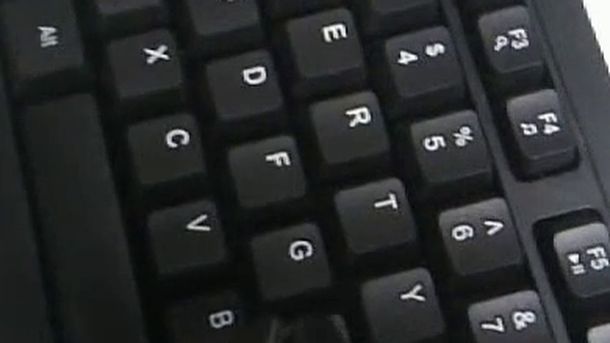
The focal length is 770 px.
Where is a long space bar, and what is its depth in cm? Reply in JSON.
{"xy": [85, 246], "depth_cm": 15.6}
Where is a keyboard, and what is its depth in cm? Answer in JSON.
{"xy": [238, 85], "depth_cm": 16.2}
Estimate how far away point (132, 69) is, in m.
0.16
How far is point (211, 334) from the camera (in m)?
0.15
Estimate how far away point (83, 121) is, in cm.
16.1
